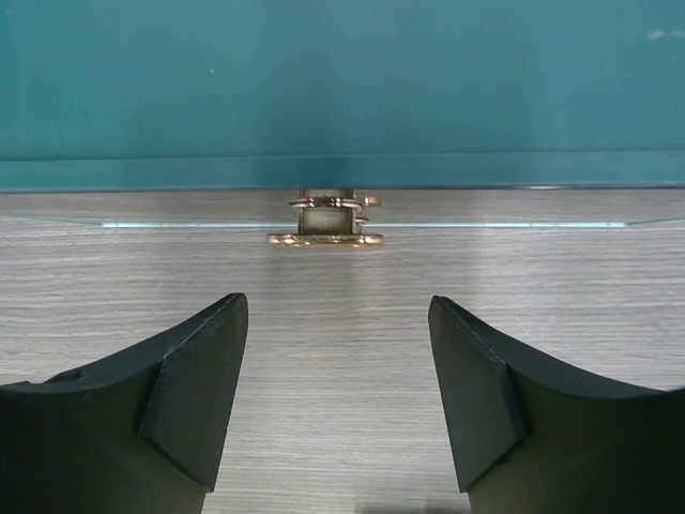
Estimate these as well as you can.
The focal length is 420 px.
The distance from the camera to point (79, 361) comes out to 28.0 centimeters.
The distance separating point (108, 103) and point (155, 316) is roughly 19.5 centimeters.
The range from the camera to point (155, 316) is 27.5 centimeters.
The range offset of point (383, 351) beyond point (447, 343) is 13.9 centimeters.
Between point (587, 243) and point (108, 103), the one that comes first in depth is point (108, 103).
A string stretched from point (79, 361) to point (363, 119) would measure 27.5 centimeters.
